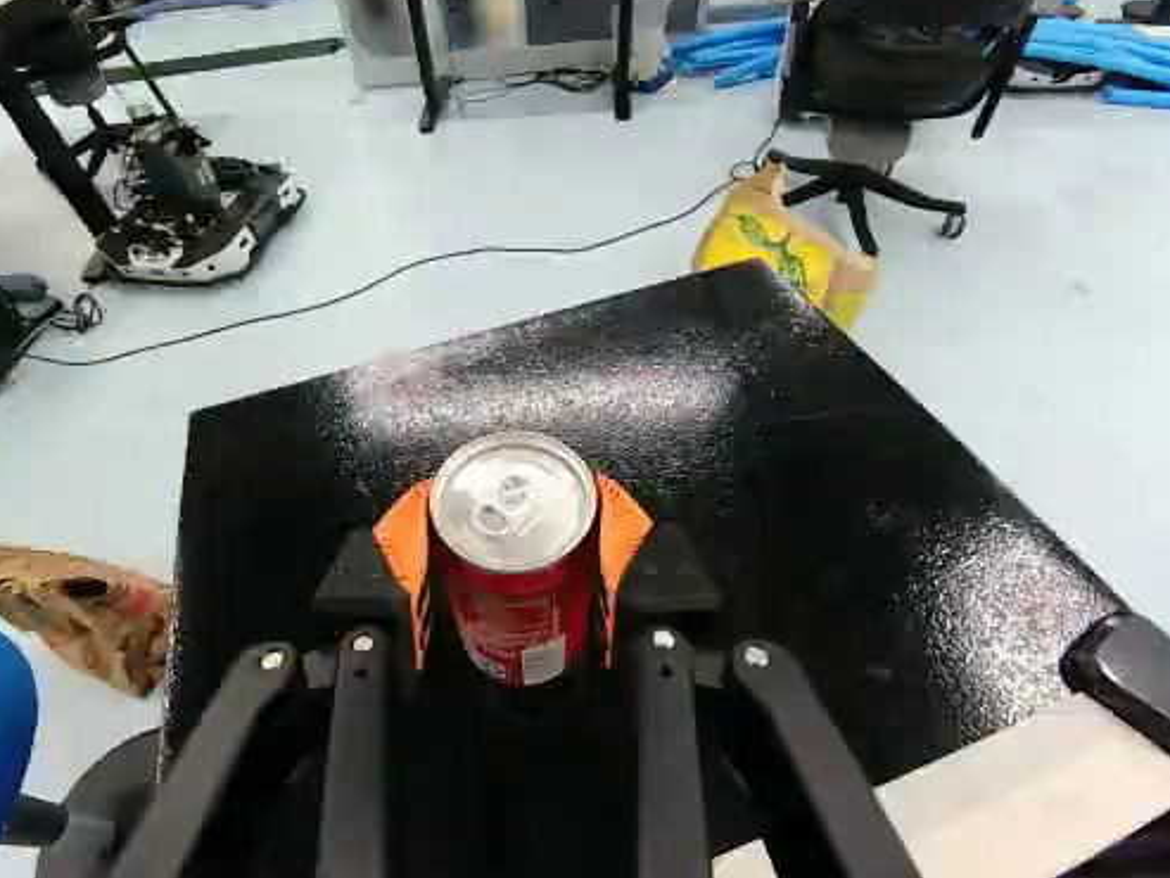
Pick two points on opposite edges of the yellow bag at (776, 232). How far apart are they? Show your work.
Actual span: about 42.3 cm
Edge pixels: (720, 210), (875, 271)
Apparent span = sqrt((875 - 720)^2 + (271 - 210)^2) = 167 px
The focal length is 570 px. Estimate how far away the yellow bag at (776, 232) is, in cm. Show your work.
Depth = focal length * actual span / apparent span = 570 * 42.3 / 167 = 144.4 cm
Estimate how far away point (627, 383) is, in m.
0.395
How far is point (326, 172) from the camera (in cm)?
237.2
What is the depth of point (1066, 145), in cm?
203.0
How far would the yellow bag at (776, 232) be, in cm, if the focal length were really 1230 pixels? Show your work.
Depth = focal length * actual span / apparent span = 1230 * 42.3 / 167 = 311.6 cm
